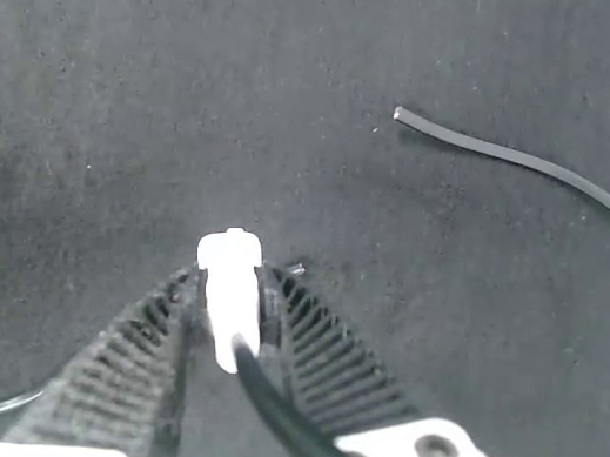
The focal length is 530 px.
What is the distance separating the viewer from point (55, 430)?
0.261 feet

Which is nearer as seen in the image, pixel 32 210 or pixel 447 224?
pixel 32 210

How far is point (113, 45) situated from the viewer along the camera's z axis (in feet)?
0.613

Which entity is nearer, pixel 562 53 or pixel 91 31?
pixel 91 31

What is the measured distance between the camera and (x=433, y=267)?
217mm

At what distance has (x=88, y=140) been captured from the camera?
0.189 m

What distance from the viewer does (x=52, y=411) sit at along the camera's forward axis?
0.083m

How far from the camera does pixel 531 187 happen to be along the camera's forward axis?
22.4cm

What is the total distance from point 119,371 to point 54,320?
119 mm

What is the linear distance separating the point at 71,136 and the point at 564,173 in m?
0.193

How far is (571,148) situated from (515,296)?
64 mm

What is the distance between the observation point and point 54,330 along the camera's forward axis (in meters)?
0.194

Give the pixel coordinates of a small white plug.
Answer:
(229, 276)

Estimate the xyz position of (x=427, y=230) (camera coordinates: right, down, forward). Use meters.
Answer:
(0.048, 0.001, 0.215)

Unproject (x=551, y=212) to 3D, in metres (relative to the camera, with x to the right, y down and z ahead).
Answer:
(0.101, -0.007, 0.227)

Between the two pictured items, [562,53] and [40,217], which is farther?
[562,53]

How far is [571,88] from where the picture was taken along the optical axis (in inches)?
8.70

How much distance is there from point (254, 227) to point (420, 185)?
6.7cm
